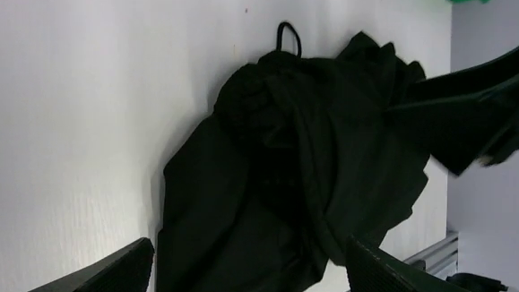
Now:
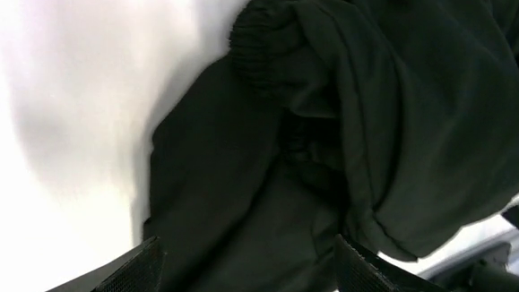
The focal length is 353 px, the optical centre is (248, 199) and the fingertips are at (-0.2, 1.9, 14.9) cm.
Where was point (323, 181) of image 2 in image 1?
[283, 202]
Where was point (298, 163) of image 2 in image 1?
[264, 189]
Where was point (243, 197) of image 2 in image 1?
[229, 213]
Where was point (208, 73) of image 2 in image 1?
[201, 126]
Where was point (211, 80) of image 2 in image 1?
[204, 130]
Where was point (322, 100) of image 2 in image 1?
[284, 138]
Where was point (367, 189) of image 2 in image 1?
[318, 196]
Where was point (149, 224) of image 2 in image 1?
[164, 233]
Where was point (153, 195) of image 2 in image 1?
[165, 214]
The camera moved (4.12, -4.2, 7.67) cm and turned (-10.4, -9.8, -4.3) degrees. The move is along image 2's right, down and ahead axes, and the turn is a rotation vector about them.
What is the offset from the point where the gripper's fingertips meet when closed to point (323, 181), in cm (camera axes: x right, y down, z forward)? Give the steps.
In image 1: (283, 202)
Lens distortion: small
With the camera's turn undone = (283, 202) rotated by (10.4, 9.8, 4.3) degrees = (349, 141)
Parallax in y = 141 − 181 = -40 px
Pixels from centre = 141 − 199 = -58 px
Depth = (focal length × move down − pixels from centre × move ahead) / parallax = (353 × (-4.2) − (-58) × 7.67) / (-40) = (-1482.6 − (-444.86)) / (-40) = -1037.74 / (-40) = 25.9 cm
Right of the camera = (x − centre x) × depth / focal length = (323 − 248) × 25.9 / 353 = 5.5 cm
Down from the camera = (y − centre y) × depth / focal length = (181 − 199) × 25.9 / 353 = -1.3 cm
From the fingertips = (right, down, depth) − fingertips = (5.5, -1.3, 25.9) − (-0.2, 1.9, 14.9) = (5.7, -3.2, 11.0) cm
Is that point where the fingertips would close? no
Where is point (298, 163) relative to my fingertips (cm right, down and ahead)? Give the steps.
In image 1: (264, 189)
Lens distortion: small
With the camera's turn undone = (264, 189) rotated by (10.4, 9.8, 4.3) degrees = (330, 126)
Parallax in y = 126 − 163 = -37 px
Pixels from centre = 126 − 199 = -73 px
Depth = (focal length × move down − pixels from centre × move ahead) / parallax = (353 × (-4.2) − (-73) × 7.67) / (-37) = (-1482.6 − (-559.91)) / (-37) = -922.69 / (-37) = 24.9 cm
Right of the camera = (x − centre x) × depth / focal length = (298 − 248) × 24.9 / 353 = 3.5 cm
Down from the camera = (y − centre y) × depth / focal length = (163 − 199) × 24.9 / 353 = -2.5 cm
From the fingertips = (right, down, depth) − fingertips = (3.5, -2.5, 24.9) − (-0.2, 1.9, 14.9) = (3.7, -4.4, 10.0) cm
Is that point where the fingertips would close? no
